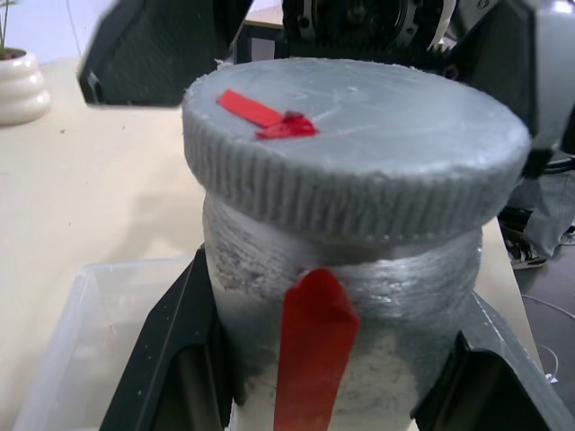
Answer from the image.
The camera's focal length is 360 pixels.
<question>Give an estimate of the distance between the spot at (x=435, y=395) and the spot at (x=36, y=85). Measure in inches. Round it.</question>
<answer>Looks like 24 inches.</answer>
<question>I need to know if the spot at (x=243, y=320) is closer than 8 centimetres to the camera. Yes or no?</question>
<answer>Yes.</answer>
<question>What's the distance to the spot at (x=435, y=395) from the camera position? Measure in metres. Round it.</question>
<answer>Its depth is about 0.06 metres.</answer>
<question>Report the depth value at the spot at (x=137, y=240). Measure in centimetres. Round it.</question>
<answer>32 centimetres, roughly.</answer>
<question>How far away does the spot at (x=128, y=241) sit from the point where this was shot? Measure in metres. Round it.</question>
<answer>The camera is 0.31 metres from the spot at (x=128, y=241).</answer>
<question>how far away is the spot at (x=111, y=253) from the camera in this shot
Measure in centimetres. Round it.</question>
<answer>Somewhere near 30 centimetres.</answer>
